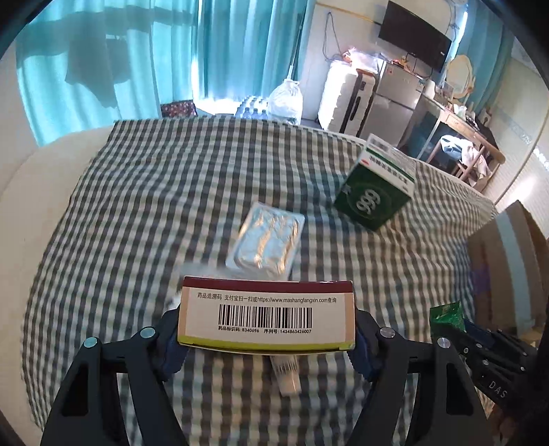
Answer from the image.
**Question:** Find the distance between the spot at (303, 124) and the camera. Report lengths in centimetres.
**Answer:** I'd say 173.6 centimetres.

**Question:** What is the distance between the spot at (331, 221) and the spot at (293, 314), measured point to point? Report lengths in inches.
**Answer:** That's roughly 8.3 inches.

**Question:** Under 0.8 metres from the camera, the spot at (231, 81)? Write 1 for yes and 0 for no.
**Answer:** 0

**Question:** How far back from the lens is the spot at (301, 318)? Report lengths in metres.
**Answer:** Depth: 0.076 metres.

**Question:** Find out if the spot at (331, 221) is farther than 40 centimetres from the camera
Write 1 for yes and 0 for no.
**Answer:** 0

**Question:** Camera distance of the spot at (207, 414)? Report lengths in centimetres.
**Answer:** About 13.0 centimetres.

